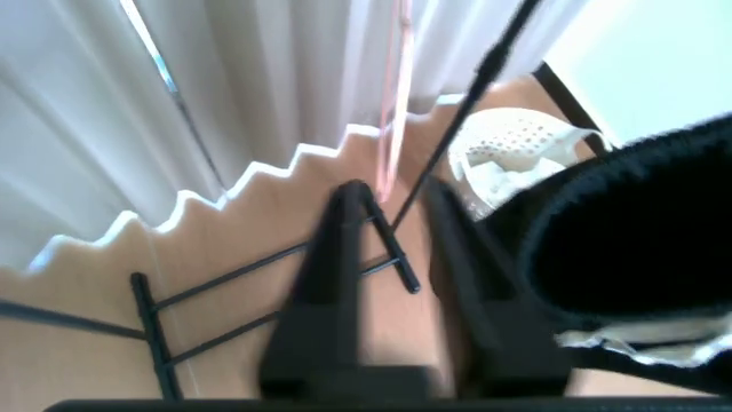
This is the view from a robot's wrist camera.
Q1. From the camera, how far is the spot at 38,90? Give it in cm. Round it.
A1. Maybe 72 cm.

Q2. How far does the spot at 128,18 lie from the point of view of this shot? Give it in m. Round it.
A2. It's roughly 0.66 m from the lens.

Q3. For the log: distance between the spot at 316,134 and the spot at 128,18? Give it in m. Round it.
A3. 0.75 m

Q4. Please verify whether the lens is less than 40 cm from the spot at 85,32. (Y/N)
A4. N

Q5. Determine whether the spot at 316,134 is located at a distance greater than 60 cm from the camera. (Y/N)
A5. Y

